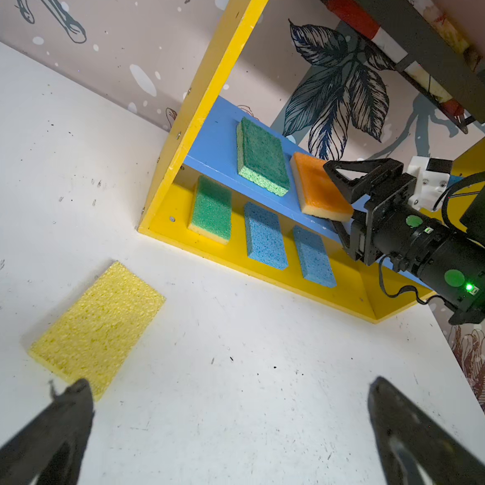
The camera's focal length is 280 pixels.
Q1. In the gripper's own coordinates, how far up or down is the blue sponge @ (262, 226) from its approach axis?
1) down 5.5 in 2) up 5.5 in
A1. 1)

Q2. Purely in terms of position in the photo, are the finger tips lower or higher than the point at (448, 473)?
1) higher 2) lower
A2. 1)

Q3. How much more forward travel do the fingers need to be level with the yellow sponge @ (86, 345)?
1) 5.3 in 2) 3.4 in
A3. 1)

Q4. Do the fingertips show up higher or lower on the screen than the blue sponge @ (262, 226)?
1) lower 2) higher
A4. 1)

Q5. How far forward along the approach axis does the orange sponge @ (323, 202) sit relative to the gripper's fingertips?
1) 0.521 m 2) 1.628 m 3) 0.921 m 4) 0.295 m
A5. 4)

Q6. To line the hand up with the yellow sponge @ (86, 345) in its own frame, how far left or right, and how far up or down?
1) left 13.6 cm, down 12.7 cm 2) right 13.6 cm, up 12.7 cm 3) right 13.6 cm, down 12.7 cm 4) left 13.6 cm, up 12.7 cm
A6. 1)

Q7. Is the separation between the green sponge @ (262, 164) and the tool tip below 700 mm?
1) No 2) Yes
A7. 2)

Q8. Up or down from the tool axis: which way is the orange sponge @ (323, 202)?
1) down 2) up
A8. 1)

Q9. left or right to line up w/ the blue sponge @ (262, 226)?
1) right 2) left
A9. 1)

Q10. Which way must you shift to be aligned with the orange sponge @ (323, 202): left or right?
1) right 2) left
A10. 1)

